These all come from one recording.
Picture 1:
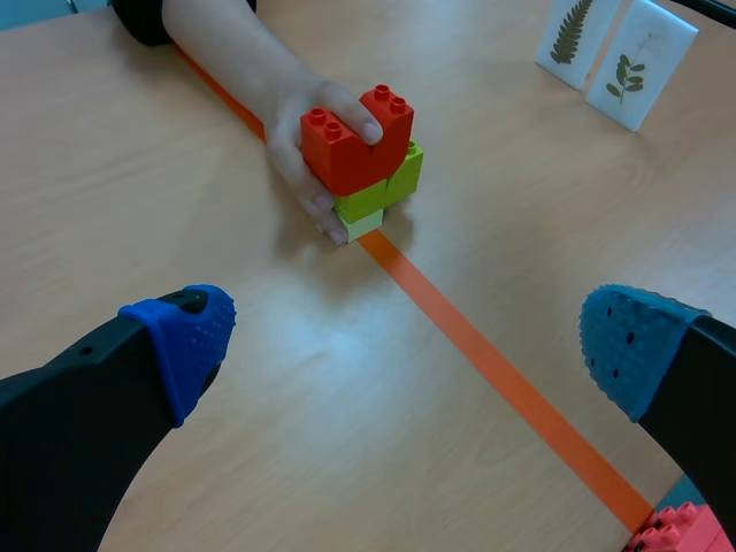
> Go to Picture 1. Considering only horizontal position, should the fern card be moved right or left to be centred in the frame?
left
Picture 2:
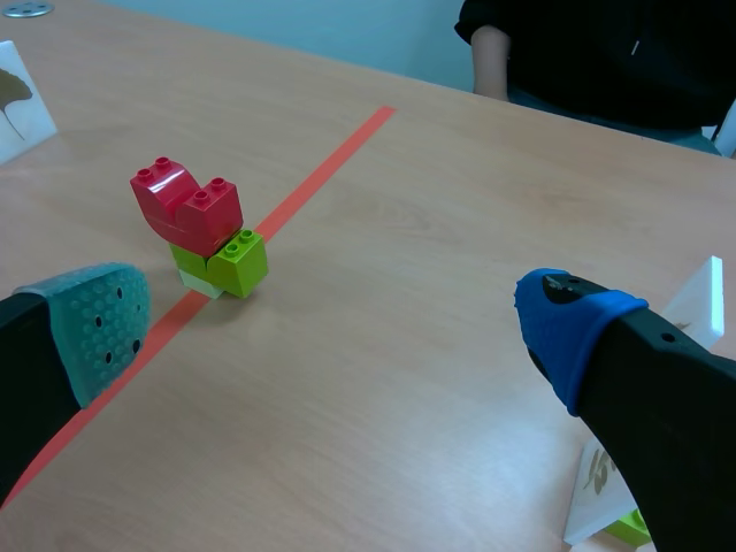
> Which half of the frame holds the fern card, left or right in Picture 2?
left
